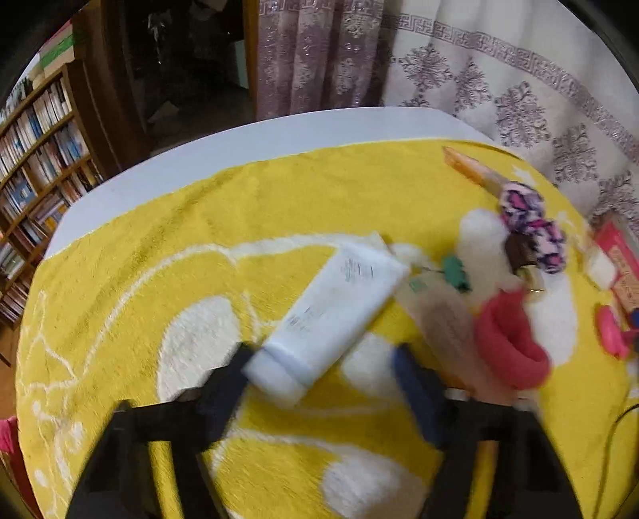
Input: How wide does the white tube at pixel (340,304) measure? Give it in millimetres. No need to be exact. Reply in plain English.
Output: It's about 37 millimetres across.
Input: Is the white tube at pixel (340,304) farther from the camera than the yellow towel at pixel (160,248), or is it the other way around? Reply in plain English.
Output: The farther one is the yellow towel.
